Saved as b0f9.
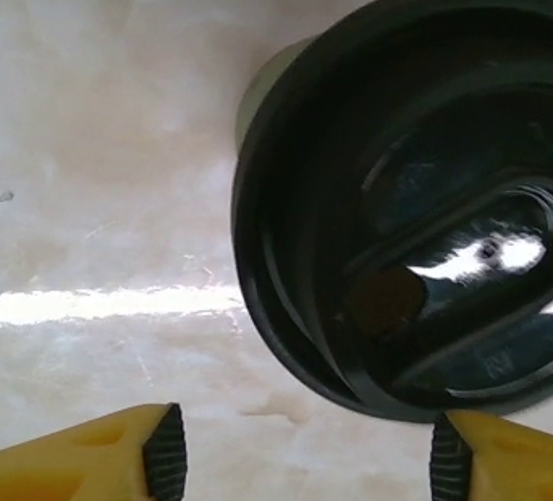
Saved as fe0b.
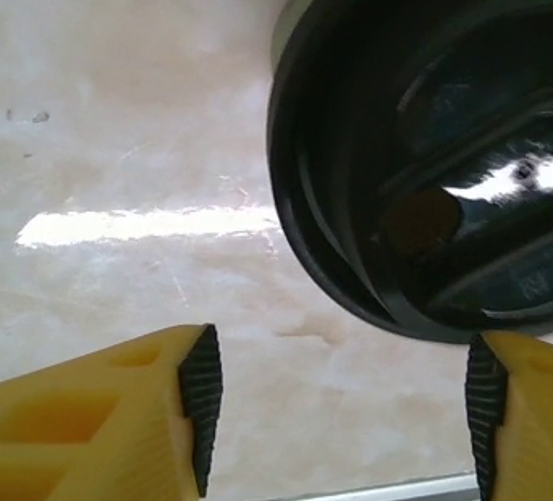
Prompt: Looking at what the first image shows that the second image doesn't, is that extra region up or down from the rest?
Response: Up.

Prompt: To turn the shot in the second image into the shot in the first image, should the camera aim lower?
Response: No.

